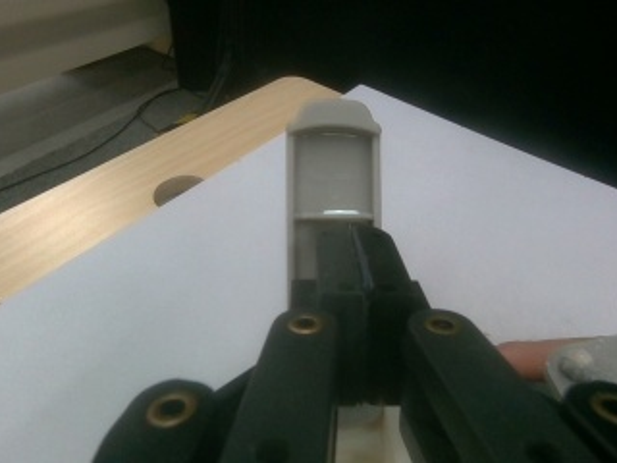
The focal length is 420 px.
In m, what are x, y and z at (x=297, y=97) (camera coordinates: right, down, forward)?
(-0.012, -0.155, 0.484)

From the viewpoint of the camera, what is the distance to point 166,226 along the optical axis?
0.989 feet

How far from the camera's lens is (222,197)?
32.8 cm

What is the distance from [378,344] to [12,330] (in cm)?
24.1

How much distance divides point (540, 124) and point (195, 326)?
1.866ft

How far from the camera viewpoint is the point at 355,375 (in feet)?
0.27

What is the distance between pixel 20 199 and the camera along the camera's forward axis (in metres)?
1.24

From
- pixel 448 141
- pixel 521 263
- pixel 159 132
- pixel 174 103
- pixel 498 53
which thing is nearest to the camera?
pixel 521 263

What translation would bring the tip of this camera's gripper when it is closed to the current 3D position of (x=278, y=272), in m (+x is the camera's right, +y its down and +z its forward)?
(-0.030, 0.020, 0.169)

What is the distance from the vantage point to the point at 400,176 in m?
0.36

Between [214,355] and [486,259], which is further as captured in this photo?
[486,259]

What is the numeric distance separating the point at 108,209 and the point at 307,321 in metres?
0.31

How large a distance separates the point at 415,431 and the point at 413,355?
0.049 ft

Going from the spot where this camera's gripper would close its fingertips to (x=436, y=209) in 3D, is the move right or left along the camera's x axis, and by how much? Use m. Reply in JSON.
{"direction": "right", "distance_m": 0.094}

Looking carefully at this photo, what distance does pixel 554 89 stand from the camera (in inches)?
22.13

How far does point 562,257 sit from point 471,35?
17.51 inches

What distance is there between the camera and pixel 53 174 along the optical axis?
1328mm

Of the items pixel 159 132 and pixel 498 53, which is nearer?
pixel 498 53

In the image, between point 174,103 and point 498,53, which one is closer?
point 498,53

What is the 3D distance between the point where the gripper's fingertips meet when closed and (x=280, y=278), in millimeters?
169

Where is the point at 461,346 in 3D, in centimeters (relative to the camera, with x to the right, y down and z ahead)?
(2.5, 1.8, 6.7)

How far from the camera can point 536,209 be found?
1.143 ft

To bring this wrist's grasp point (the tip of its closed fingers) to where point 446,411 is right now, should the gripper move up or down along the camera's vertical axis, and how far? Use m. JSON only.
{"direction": "down", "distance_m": 0.018}

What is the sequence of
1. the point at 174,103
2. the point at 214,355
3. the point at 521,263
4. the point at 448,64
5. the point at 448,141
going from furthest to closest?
the point at 174,103, the point at 448,64, the point at 448,141, the point at 521,263, the point at 214,355

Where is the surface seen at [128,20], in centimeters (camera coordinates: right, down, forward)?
(-60.6, -71.0, 139.8)

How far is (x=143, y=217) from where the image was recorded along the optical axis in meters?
0.31
